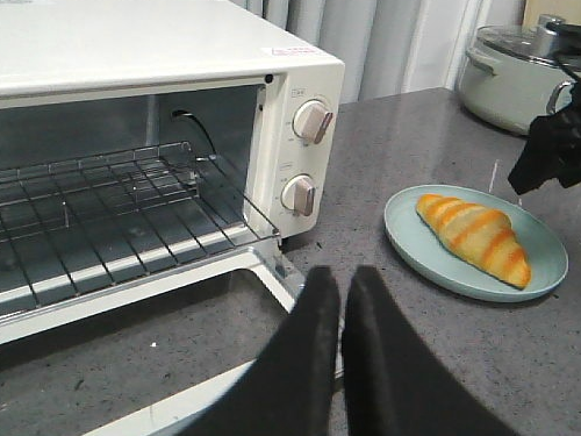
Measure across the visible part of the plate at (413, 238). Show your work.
Physical span ≈ 19.4 cm
Opposite edges: (385, 208), (561, 279)
Span in pixels = √((561 − 385)² + (279 − 208)²) = 190 px
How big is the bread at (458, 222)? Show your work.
Physical span ≈ 13.9 cm
Opposite edges: (418, 200), (527, 260)
Span in pixels = √((527 − 418)² + (260 − 200)²) = 124 px
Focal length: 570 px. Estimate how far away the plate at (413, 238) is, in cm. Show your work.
Distance from the camera = focal length × physical span ÷ span in pixels = 570 × 19.4 ÷ 190 = 58.2 cm
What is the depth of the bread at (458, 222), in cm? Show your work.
Distance from the camera = focal length × physical span ÷ span in pixels = 570 × 13.9 ÷ 124 = 63.9 cm
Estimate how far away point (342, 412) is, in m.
0.101
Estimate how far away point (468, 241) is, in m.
0.592
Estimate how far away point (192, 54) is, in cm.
43.2
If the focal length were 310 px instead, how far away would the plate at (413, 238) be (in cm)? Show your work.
Distance from the camera = focal length × physical span ÷ span in pixels = 310 × 19.4 ÷ 190 = 31.7 cm
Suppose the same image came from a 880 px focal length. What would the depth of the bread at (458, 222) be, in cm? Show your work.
Distance from the camera = focal length × physical span ÷ span in pixels = 880 × 13.9 ÷ 124 = 98.6 cm
